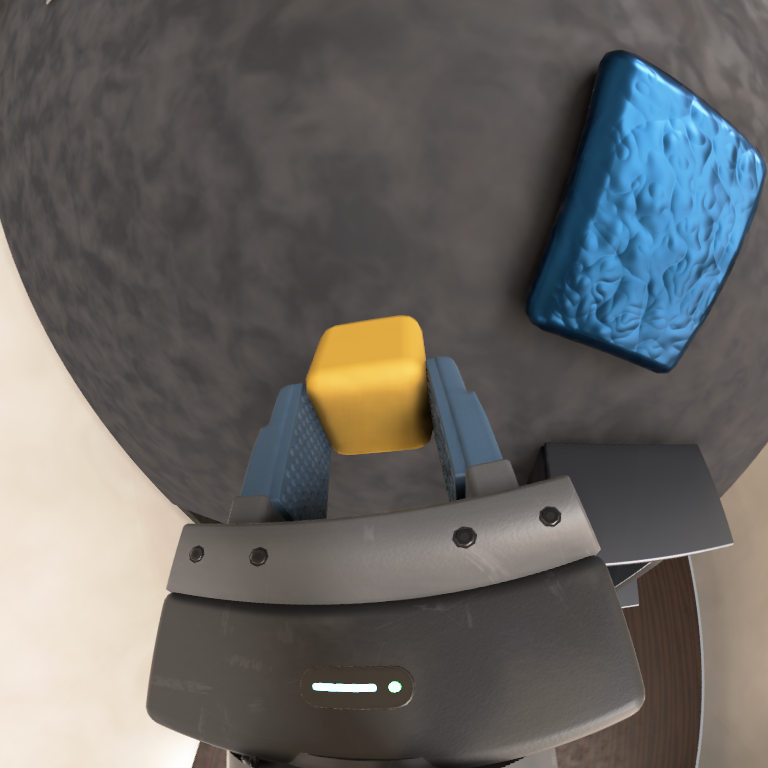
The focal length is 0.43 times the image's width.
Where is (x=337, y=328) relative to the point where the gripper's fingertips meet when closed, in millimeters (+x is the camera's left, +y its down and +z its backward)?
(15, -33, -6)

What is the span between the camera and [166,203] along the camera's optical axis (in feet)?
0.630

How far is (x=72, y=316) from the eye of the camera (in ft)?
1.012

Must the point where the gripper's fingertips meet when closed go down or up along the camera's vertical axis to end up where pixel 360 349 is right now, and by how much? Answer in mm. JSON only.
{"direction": "up", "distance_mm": 22}

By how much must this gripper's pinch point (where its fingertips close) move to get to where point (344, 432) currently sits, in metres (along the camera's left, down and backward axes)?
(0.011, 0.009, 0.006)

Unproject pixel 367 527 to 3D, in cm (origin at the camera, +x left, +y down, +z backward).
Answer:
(0.3, 2.9, -6.3)

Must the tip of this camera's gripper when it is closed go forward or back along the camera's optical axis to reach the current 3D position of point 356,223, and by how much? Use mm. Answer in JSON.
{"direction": "forward", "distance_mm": 55}

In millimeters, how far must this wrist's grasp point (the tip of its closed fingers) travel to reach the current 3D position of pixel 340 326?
38

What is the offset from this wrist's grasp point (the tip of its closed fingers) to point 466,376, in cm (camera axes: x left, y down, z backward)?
(-6.7, -1.5, -11.4)

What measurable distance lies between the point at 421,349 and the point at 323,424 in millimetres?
47

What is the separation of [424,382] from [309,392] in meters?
0.041

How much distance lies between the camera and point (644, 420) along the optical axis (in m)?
0.230

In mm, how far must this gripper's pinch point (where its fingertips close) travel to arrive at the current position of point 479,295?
117

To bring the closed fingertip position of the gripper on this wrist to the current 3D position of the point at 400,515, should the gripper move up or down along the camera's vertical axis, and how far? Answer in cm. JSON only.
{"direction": "down", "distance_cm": 1.7}

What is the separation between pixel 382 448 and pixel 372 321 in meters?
0.053

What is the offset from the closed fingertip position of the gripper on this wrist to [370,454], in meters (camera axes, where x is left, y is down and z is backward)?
(0.010, 0.064, -0.204)

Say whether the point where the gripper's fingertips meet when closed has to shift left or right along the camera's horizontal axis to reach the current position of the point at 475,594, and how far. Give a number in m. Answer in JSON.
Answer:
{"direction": "right", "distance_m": 0.020}

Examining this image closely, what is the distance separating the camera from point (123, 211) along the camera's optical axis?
0.199 metres

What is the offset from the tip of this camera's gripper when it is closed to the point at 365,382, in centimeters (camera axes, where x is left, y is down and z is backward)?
(0.2, -1.0, 2.0)

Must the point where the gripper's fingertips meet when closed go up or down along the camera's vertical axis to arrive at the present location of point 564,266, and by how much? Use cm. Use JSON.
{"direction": "up", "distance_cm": 7.2}
